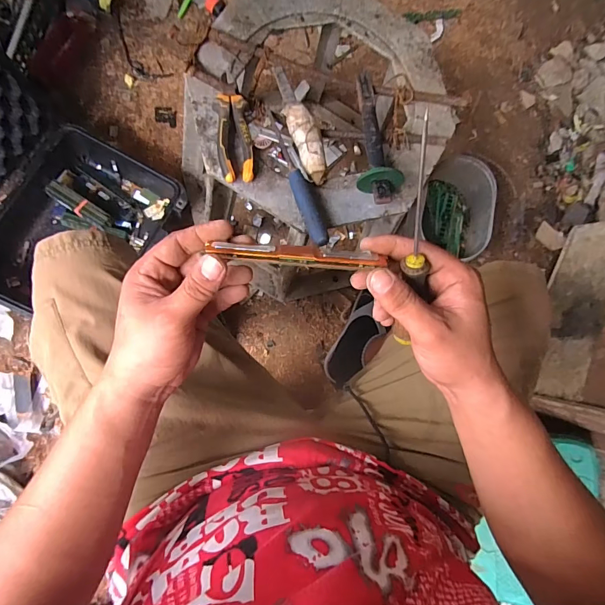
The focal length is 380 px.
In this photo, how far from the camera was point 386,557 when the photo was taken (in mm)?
261

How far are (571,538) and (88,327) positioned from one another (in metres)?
0.435

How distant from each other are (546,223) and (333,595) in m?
1.048

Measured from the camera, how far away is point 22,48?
797 millimetres

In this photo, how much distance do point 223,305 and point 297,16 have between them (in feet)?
1.763

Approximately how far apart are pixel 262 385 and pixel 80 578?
23.0 cm

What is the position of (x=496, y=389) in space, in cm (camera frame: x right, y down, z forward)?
(13.5, 6.1, 26.3)

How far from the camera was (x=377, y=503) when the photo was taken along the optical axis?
1.041 feet

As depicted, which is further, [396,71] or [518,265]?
[396,71]

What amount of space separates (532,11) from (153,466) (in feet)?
4.893

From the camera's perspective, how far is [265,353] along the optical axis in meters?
0.867

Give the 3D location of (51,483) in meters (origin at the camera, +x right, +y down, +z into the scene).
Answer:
(-0.169, 0.121, 0.253)

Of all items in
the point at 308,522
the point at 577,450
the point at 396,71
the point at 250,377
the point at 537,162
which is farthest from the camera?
the point at 537,162

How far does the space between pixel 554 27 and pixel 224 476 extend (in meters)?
1.501

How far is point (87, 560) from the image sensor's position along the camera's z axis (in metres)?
0.266

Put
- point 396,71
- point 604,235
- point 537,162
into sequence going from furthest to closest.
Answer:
point 537,162 → point 604,235 → point 396,71

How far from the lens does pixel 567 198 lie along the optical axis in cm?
107.4

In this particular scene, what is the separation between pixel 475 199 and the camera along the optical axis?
2.951 ft

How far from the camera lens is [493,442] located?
0.277m

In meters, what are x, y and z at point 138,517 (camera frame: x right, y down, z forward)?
(-0.162, 0.212, 0.371)

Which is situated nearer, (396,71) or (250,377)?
(250,377)

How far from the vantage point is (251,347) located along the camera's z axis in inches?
34.10
